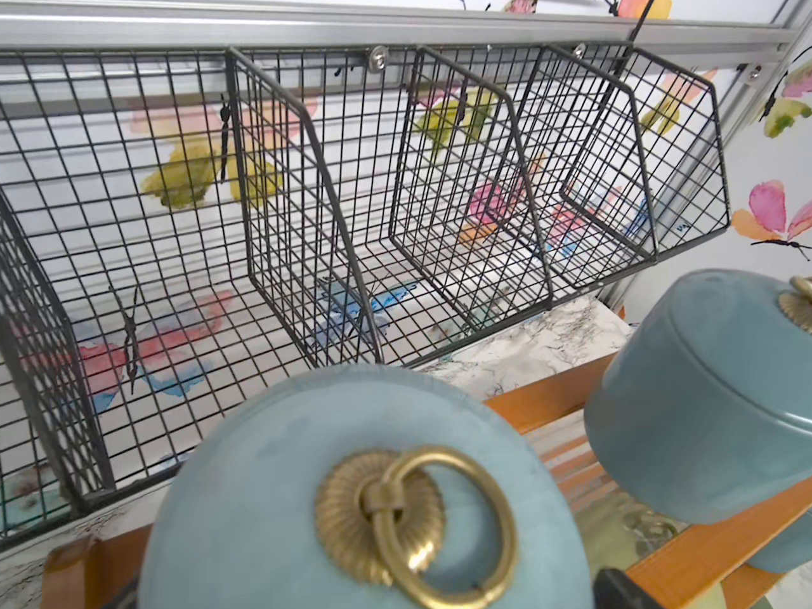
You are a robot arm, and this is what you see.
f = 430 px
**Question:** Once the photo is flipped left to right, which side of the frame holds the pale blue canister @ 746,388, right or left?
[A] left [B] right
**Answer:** [A] left

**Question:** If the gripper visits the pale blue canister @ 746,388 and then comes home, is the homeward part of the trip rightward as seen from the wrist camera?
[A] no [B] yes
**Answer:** [A] no

